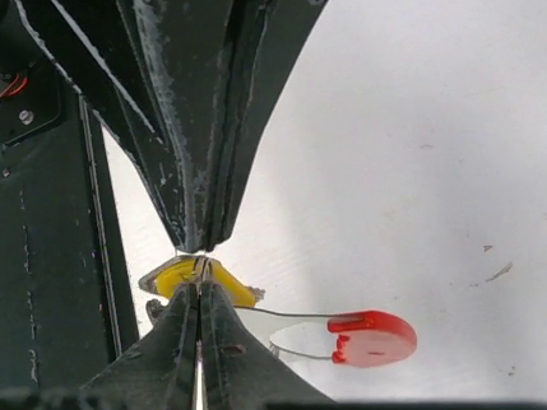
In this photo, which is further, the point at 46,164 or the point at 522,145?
the point at 46,164

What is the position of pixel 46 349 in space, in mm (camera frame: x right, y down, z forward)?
(-174, 111, 398)

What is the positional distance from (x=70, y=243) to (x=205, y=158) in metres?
0.344

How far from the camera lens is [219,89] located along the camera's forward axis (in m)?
0.110

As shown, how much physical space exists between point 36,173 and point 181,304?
40.3 cm

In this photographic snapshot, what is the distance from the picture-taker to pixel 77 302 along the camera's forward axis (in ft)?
1.333

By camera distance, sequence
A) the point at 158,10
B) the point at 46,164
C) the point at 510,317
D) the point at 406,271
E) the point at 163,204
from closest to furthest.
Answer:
1. the point at 158,10
2. the point at 163,204
3. the point at 510,317
4. the point at 406,271
5. the point at 46,164

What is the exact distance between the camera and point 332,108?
412mm

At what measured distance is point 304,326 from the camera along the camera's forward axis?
0.352m

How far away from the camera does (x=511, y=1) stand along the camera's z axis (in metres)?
0.405

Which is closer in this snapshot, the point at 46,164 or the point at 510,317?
the point at 510,317

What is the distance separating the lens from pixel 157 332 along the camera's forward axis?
10.3 centimetres

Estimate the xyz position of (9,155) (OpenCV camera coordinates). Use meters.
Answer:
(-0.248, -0.046, 0.491)

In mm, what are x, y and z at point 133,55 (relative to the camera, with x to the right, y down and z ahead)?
(-32, -34, 123)

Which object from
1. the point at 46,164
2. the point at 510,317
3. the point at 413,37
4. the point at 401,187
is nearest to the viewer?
the point at 510,317

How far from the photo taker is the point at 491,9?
0.408 m

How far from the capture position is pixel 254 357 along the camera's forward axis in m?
0.092

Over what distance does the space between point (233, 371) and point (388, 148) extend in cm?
31.9

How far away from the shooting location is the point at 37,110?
1.625 ft

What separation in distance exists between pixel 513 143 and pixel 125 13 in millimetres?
306

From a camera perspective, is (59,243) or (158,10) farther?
(59,243)

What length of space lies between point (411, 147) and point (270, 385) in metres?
0.322

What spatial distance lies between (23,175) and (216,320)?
1.401 ft
